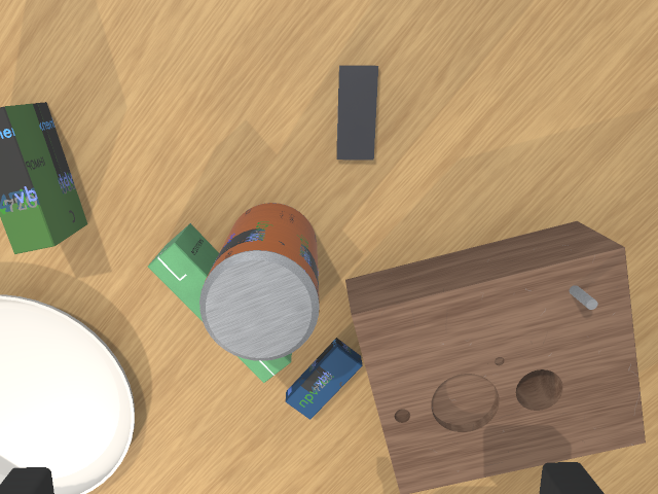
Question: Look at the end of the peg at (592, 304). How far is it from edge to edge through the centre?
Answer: 0.007 m

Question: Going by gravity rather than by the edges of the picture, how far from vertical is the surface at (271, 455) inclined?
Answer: 90 deg

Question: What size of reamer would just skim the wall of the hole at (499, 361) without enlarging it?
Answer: 0.007 m

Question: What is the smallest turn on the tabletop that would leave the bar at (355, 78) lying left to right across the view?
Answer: 89 deg

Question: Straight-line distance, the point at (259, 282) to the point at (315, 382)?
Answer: 0.166 m

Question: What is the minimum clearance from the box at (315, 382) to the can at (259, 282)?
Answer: 0.059 m

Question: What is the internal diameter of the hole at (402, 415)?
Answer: 0.011 m

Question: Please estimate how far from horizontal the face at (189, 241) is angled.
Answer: 90 deg

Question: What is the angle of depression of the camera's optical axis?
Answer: 72 deg

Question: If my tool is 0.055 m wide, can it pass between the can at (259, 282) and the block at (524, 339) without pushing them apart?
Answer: no

